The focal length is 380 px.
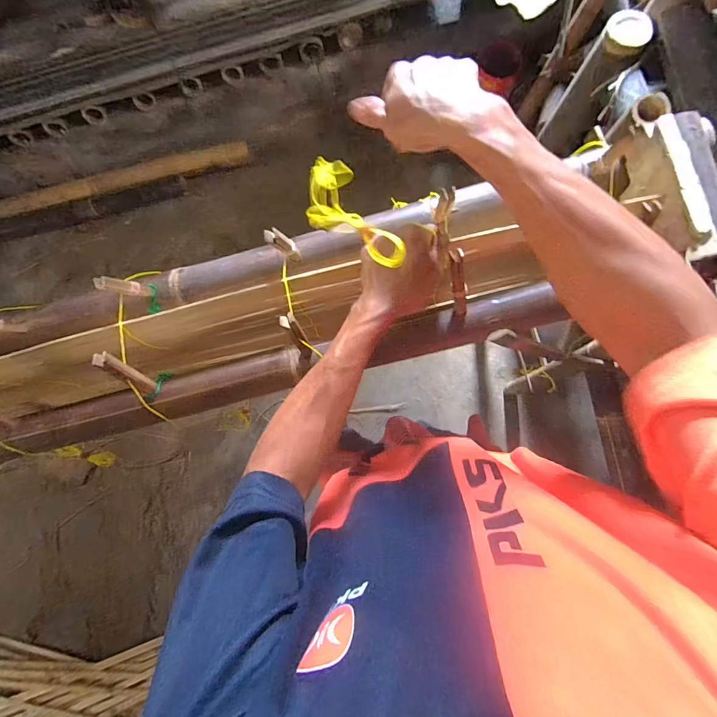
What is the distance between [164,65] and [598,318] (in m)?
1.402

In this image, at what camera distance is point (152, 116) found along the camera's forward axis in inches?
50.24

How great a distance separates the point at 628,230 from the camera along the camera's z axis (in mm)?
231

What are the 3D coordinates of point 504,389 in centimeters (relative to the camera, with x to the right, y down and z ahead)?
(47.9, 10.1, 123.4)

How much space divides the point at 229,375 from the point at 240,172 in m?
1.223

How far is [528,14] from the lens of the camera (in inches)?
37.51

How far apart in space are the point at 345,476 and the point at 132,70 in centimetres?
140.7

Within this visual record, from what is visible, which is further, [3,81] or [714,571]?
[3,81]

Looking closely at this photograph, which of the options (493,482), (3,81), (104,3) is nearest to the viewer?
(493,482)

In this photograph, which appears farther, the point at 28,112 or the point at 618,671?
the point at 28,112

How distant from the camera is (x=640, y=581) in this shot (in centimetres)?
18.9

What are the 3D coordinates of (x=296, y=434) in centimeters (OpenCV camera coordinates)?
(-5.3, 6.4, 31.7)

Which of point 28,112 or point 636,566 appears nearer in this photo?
point 636,566

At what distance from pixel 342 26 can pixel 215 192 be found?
68.1cm

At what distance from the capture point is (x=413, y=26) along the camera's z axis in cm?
117.5

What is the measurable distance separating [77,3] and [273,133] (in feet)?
1.881

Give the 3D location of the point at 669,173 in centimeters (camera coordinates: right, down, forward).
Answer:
(30.1, -17.9, 36.3)

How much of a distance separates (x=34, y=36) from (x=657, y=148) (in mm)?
1513

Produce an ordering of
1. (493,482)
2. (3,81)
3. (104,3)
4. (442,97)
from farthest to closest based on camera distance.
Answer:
(3,81) > (104,3) > (493,482) > (442,97)

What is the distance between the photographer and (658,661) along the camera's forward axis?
158mm

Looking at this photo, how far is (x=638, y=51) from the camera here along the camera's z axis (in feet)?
2.265

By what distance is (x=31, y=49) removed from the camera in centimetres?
105.4

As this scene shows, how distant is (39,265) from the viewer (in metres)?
1.439
